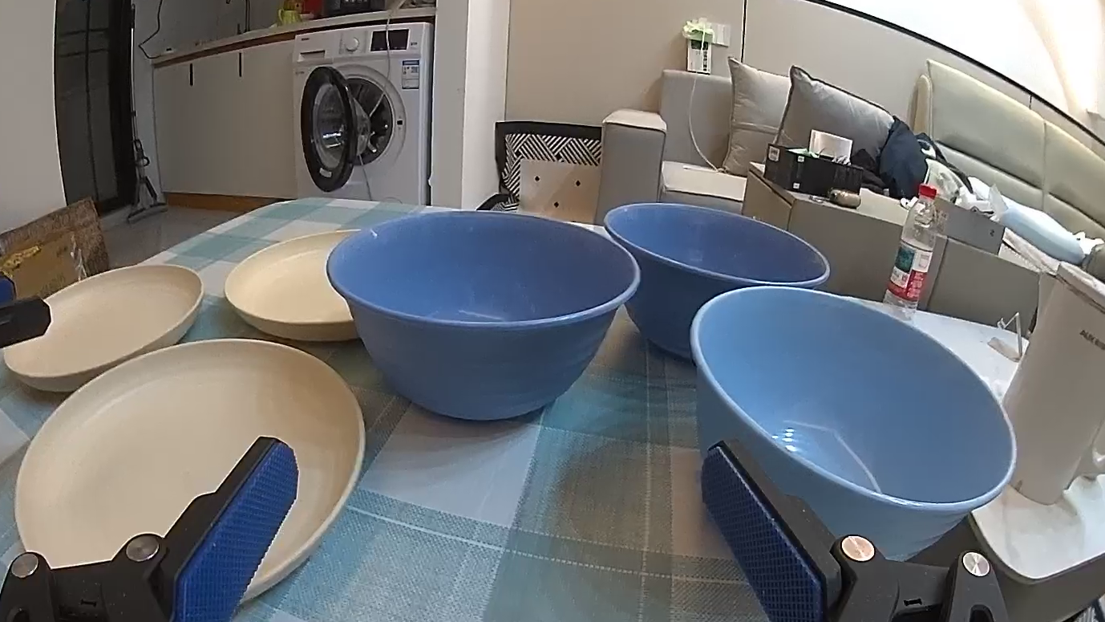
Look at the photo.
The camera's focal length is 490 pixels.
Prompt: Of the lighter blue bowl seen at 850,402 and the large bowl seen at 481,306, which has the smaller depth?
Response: The lighter blue bowl.

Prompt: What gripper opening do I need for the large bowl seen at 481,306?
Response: Approximately 11.7 centimetres.

